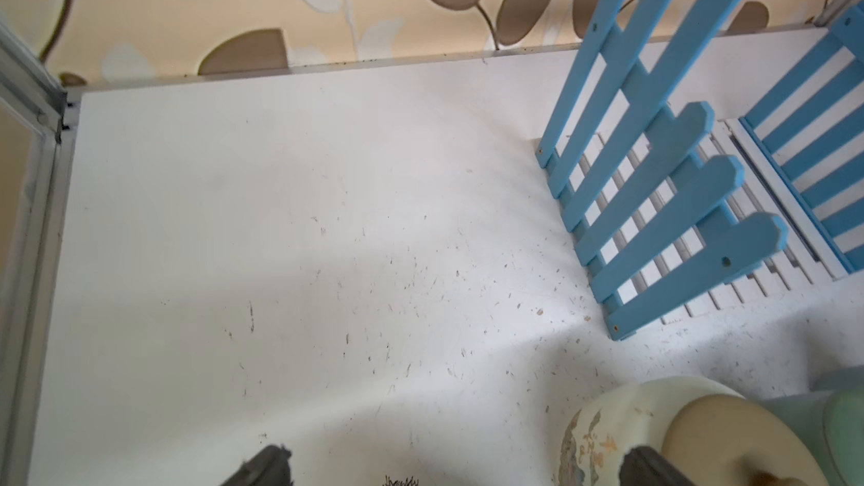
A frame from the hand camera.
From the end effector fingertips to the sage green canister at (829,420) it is 27 centimeters.
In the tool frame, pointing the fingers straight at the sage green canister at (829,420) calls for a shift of 24 centimeters right and 9 centimeters down.
